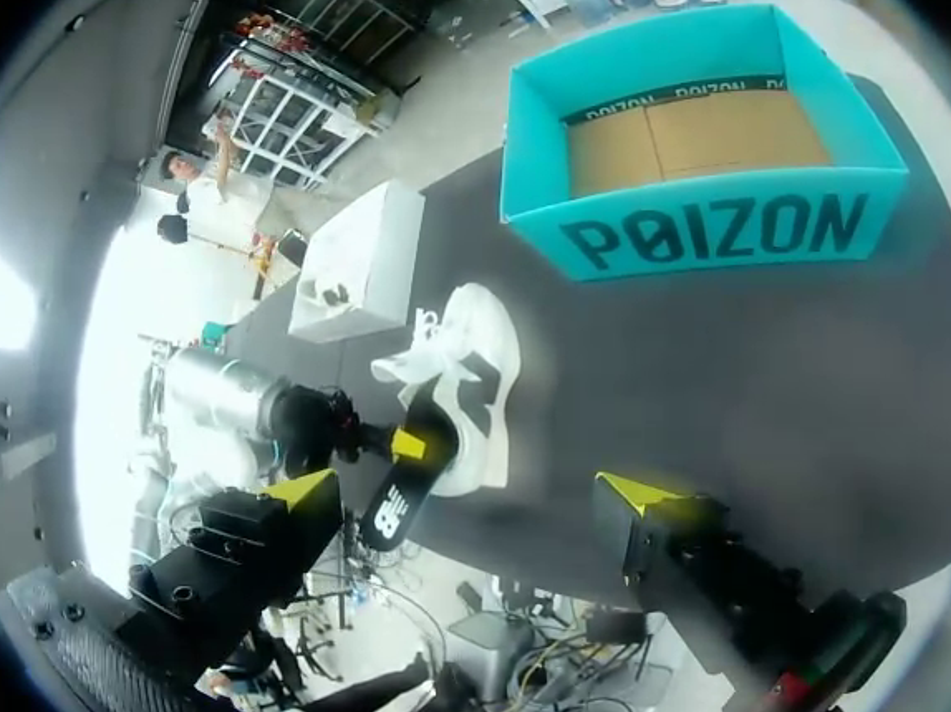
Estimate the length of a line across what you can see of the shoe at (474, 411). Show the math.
Real size ~ 22.4 cm
Endpoints: (432, 326), (508, 478)
Apparent size = sqrt((508 - 432)**2 + (478 - 326)**2) = 170 px
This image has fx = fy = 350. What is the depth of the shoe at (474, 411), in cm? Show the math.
Distance = focal length * real size / apparent size = 350 * 22.4 / 170 = 46.1 cm
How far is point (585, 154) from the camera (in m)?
0.443
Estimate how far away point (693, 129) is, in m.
0.334
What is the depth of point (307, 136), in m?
3.289
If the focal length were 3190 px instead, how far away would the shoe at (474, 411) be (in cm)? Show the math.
Distance = focal length * real size / apparent size = 3190 * 22.4 / 170 = 420.3 cm
